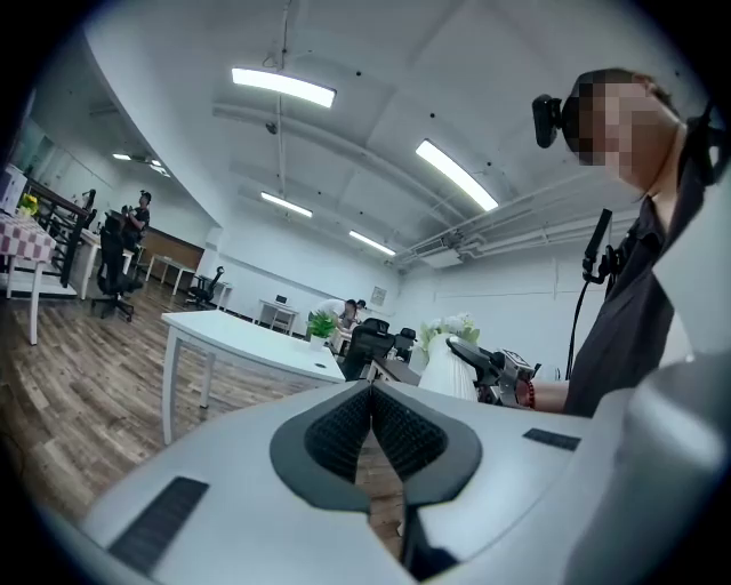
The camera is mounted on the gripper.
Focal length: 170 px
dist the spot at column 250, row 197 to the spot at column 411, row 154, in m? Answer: 4.45
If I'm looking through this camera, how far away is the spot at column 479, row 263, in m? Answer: 3.24
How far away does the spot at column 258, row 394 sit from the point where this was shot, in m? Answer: 1.47
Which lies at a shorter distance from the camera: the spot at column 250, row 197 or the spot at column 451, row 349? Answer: spot at column 451, row 349
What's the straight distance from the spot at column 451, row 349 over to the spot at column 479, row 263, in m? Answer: 3.76
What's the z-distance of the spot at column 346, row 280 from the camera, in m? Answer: 5.38
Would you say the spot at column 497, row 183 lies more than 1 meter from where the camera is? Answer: Yes
